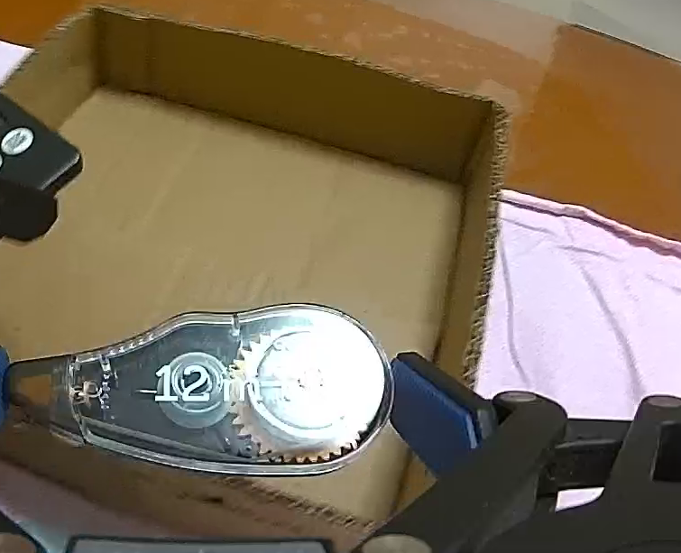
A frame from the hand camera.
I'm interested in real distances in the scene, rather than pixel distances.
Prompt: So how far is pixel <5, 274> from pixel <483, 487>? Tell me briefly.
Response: Just about 284 mm.

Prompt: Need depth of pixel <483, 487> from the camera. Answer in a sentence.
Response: The depth is 76 mm.

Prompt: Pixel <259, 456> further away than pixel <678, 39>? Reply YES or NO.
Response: NO

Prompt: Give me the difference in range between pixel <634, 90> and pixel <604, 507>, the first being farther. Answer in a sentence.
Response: I'd say 460 mm.

